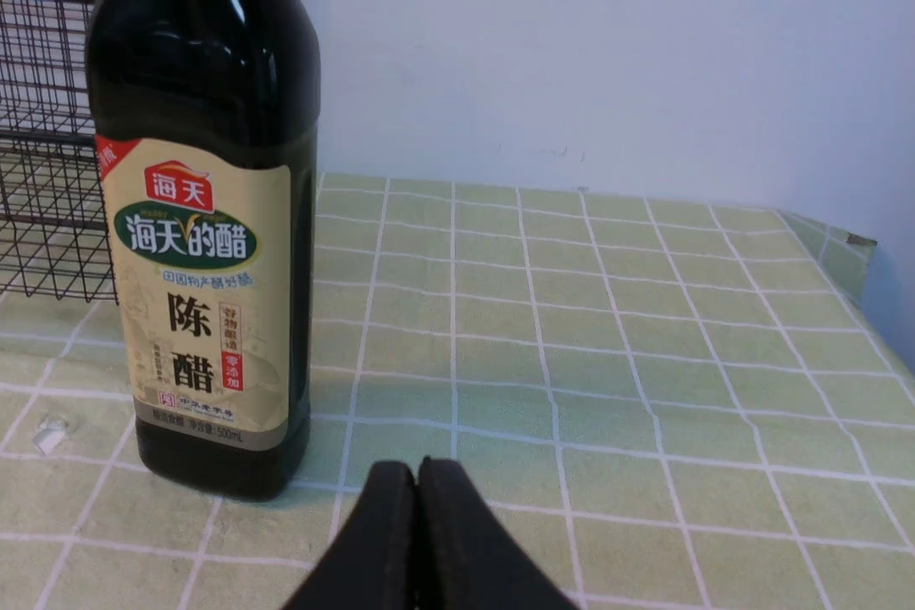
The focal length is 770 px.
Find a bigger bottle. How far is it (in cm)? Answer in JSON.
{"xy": [200, 64], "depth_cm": 20.4}
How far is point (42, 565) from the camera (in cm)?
28.9
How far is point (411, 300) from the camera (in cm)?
46.2
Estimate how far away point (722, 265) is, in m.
0.541
